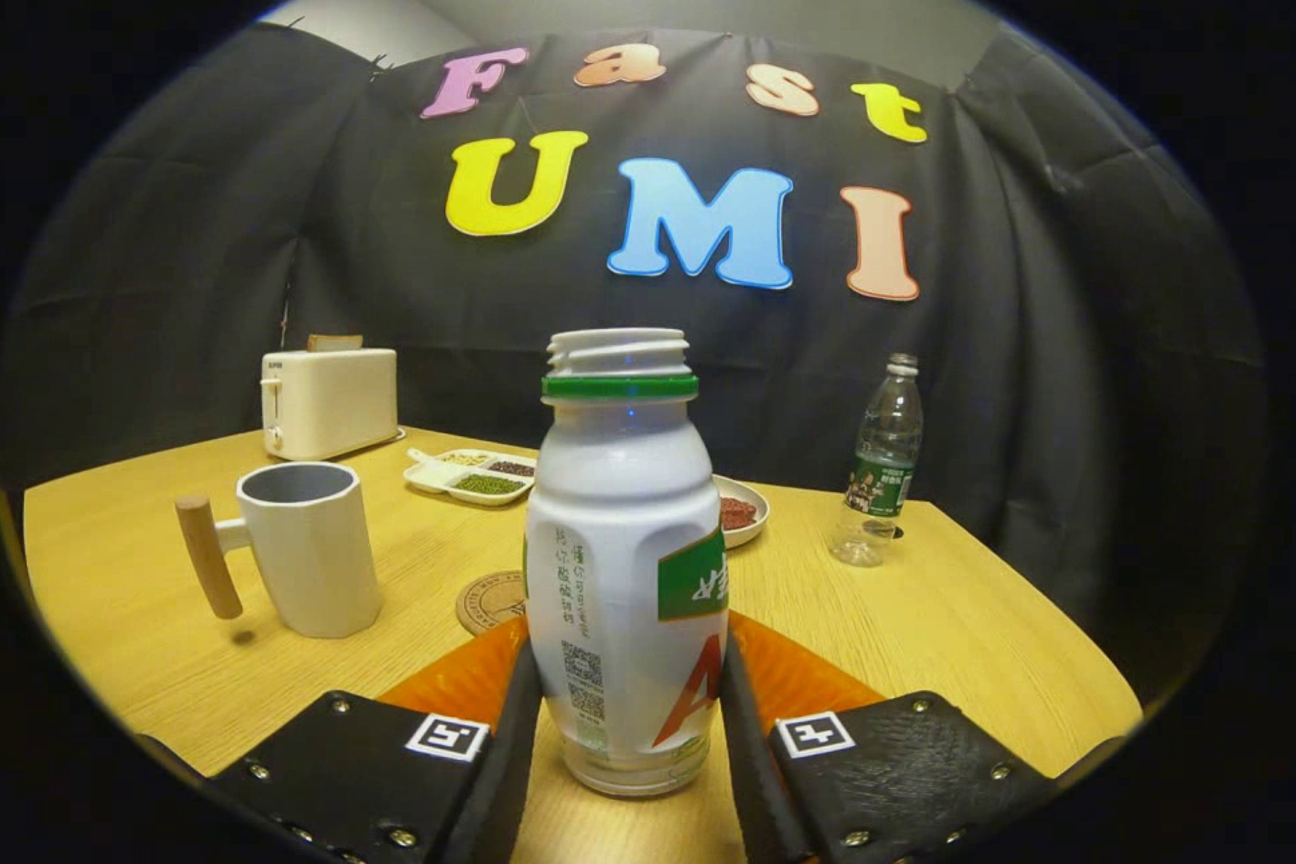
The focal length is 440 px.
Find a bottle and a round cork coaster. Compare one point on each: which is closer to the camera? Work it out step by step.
Bottle: at (622, 511), depth ~ 9.1 cm
Round cork coaster: at (492, 598), depth ~ 27.7 cm
Comparison: 9.1 < 27.7
Closer: bottle
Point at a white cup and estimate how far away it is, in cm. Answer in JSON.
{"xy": [301, 531], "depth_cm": 18.1}
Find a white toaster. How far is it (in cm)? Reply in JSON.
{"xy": [332, 411], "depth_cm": 55.2}
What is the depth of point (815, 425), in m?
0.771
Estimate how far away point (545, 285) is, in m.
0.808
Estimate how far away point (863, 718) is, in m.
0.064
